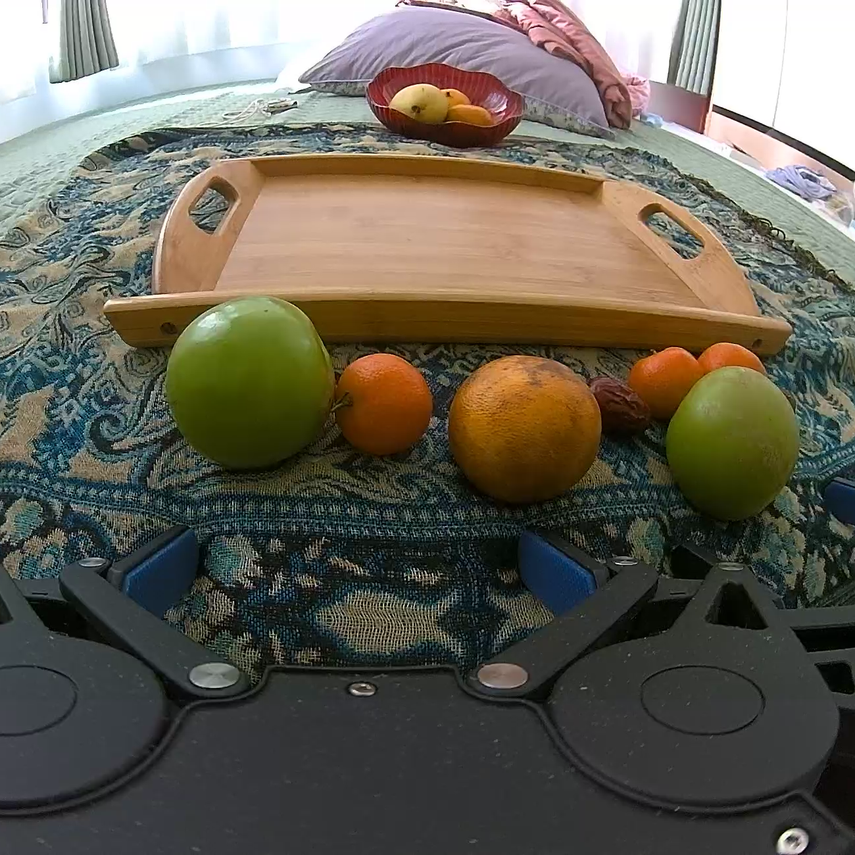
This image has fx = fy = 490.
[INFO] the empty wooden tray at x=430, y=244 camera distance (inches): 11.1
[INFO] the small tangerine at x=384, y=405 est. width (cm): 3.2
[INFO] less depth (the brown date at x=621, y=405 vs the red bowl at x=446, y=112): brown date
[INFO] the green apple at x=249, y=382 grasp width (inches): 2.1
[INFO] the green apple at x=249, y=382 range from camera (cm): 13.9
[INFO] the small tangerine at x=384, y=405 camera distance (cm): 15.7
